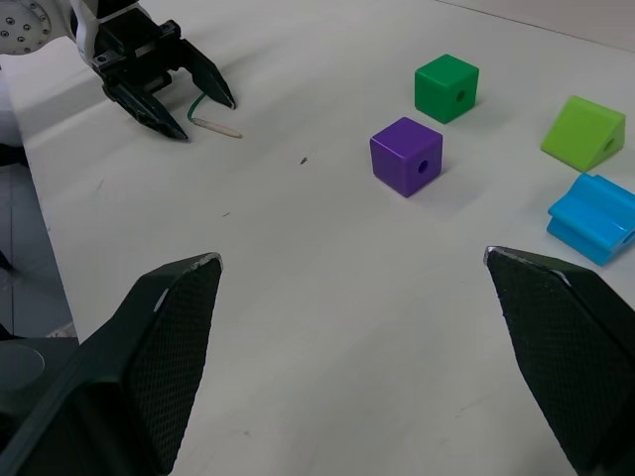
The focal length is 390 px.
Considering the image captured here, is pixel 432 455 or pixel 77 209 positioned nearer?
pixel 432 455

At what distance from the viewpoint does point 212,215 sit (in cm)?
24.5

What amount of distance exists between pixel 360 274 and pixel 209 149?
16.6cm

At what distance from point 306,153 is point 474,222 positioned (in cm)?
12.2

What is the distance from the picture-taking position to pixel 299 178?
0.252m

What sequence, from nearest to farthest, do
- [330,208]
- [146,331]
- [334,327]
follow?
[146,331], [334,327], [330,208]

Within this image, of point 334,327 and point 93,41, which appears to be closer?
point 334,327

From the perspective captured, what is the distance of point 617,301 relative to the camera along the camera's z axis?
0.067 m

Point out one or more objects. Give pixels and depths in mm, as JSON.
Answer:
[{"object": "blue block", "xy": [593, 217], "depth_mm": 169}]

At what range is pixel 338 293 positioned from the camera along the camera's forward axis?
0.620 feet

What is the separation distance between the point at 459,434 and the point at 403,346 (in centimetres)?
3.9

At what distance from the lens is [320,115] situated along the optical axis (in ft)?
0.965

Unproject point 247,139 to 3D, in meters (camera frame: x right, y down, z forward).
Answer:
(-0.053, -0.072, 0.292)

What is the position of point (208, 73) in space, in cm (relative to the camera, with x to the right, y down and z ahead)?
(-8.9, -13.2, 31.6)

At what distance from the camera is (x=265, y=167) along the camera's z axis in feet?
0.873

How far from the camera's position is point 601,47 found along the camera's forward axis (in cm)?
28.3

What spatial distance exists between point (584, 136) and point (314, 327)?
0.567 ft

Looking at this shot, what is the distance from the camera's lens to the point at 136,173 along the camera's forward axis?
0.292 metres
